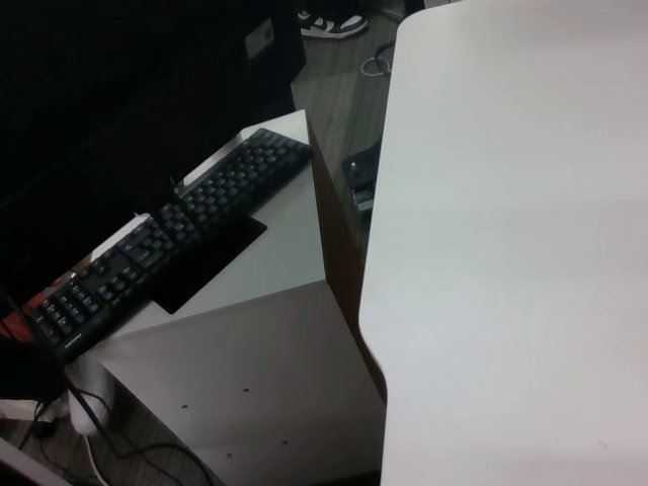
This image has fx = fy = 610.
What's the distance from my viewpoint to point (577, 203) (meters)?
approx. 0.401 meters
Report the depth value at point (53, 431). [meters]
approx. 1.465 meters
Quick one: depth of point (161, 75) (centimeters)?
approx. 65.9 centimeters
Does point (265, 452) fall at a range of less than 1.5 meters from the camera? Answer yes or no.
yes
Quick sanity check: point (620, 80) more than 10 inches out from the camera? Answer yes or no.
yes
